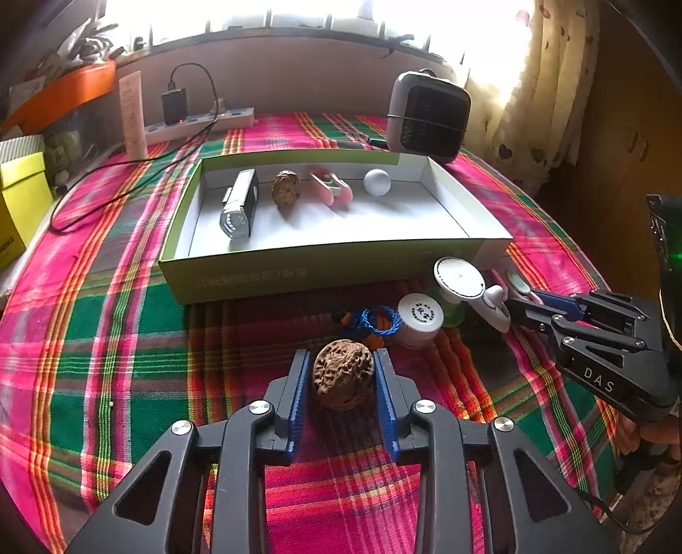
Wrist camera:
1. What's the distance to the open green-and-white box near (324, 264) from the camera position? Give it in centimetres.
14.4 cm.
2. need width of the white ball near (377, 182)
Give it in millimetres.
27 mm.
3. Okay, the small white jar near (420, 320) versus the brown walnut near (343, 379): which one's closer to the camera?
The brown walnut.
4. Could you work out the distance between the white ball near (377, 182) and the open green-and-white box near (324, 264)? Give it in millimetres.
131 mm.
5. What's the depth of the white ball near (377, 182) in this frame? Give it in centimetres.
23.2 cm.
